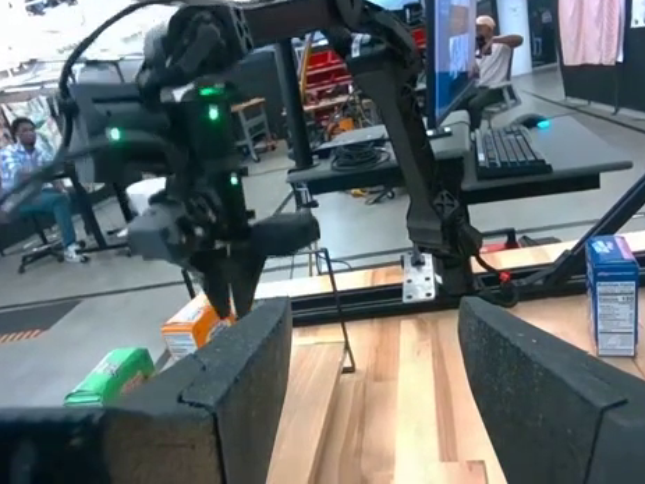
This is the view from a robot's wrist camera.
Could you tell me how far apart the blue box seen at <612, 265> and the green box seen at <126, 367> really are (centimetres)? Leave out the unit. 50.4
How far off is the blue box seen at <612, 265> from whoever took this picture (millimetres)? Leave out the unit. 482
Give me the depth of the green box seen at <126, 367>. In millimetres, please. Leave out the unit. 417
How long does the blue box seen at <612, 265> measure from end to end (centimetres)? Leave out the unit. 13.7
